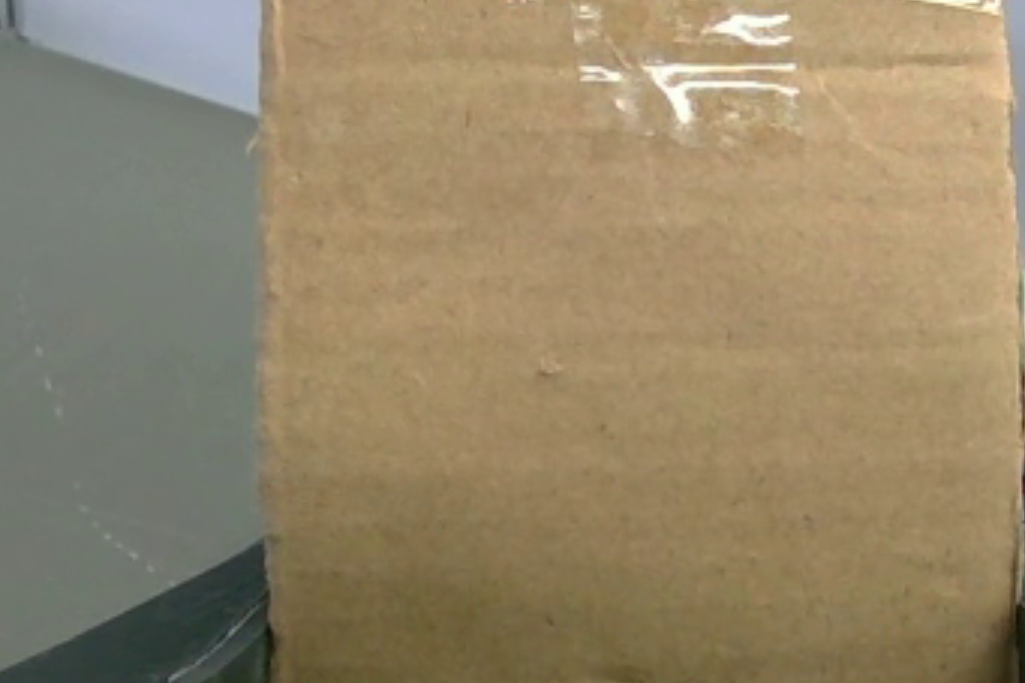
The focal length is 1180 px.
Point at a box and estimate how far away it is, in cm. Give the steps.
Position in the image: (647, 371)
Edge pixels: (267, 341), (1021, 335)
Apparent span = sqrt((1021 - 267)**2 + (341 - 335)**2) = 754 px
Real span ~ 6.2 cm
Depth = focal length * real span / apparent span = 1180 * 6.2 / 754 = 9.7 cm
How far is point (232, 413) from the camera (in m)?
0.623
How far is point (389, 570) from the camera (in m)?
0.095
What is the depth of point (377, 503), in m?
0.095
